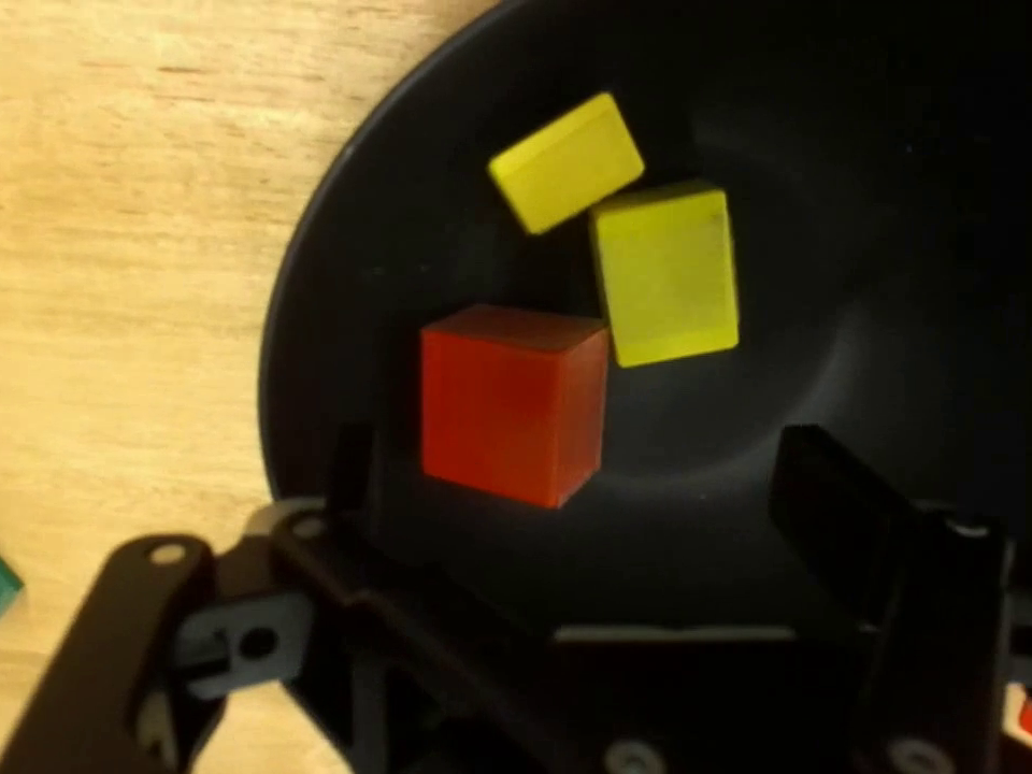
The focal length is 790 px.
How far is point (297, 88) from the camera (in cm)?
18.6
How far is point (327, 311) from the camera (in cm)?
15.9
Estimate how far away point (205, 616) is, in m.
0.11
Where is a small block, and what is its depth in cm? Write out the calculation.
Pixel: (569, 160)
Edges: (506, 201), (628, 131)
Size in pixels = √((628 − 506)² + (201 − 131)²) = 141 px
Actual size ≈ 2.8 cm
Depth = focal length × actual size / size in pixels = 790 × 2.8 / 141 = 15.7 cm
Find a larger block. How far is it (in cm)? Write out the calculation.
Pixel: (668, 281)
Edges: (601, 285), (733, 262)
Size in pixels = √((733 − 601)² + (285 − 262)²) = 134 px
Actual size ≈ 2.8 cm
Depth = focal length × actual size / size in pixels = 790 × 2.8 / 134 = 16.5 cm
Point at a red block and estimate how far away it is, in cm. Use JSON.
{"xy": [496, 410], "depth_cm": 16.8}
